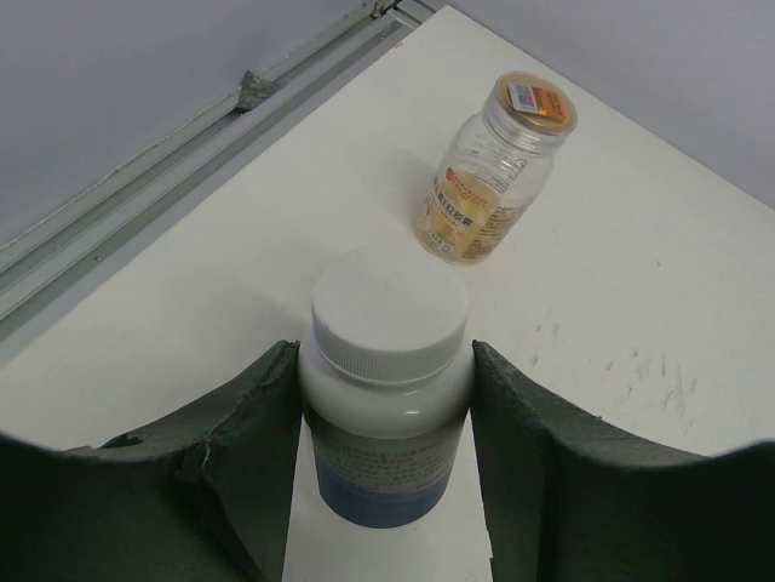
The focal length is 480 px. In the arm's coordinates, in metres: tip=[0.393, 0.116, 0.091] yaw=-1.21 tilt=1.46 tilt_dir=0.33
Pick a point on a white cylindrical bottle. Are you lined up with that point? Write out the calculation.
White cylindrical bottle: pixel (385, 357)
Going straight down, the gripper lands at: (388, 353)
Offset right in the picture ~ -0.012 m
Offset up in the picture ~ -0.021 m
Picture right, in the arm's axes = (cos(yaw), sin(yaw)) = (cos(-1.21), sin(-1.21)) = (0.353, -0.936)
Picture up, in the arm's axes = (-sin(yaw), cos(yaw)) = (0.936, 0.353)
Move = offset right * picture right + offset up * picture up = -0.012 * (0.353, -0.936) + (-0.021) * (0.936, 0.353) = (-0.024, 0.004) m
Target = tip + move = (0.393, 0.116) + (-0.024, 0.004) = (0.369, 0.120) m
Distance to move = sqrt((-0.024)**2 + 0.004**2) = 0.024 m
Lined up (within 0.02 m)? 0.024 >= 0.02, so no
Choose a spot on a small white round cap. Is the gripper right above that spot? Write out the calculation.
Small white round cap: pixel (389, 303)
Going straight down, the gripper lands at: (388, 353)
Offset right in the picture ~ -0.011 m
Offset up in the picture ~ -0.007 m, ignoring height (the point only appears above the landing spot because of the viewpoint)
Picture right, in the arm's axes = (cos(yaw), sin(yaw)) = (cos(-1.21), sin(-1.21)) = (0.353, -0.936)
Picture up, in the arm's axes = (-sin(yaw), cos(yaw)) = (0.936, 0.353)
Move = offset right * picture right + offset up * picture up = -0.011 * (0.353, -0.936) + (-0.007) * (0.936, 0.353) = (-0.010, 0.008) m
Target = tip + move = (0.393, 0.116) + (-0.010, 0.008) = (0.383, 0.124) m
Distance to move = sqrt((-0.010)**2 + 0.008**2) = 0.013 m
Lined up (within 0.02 m)? 0.013 < 0.02, so yes
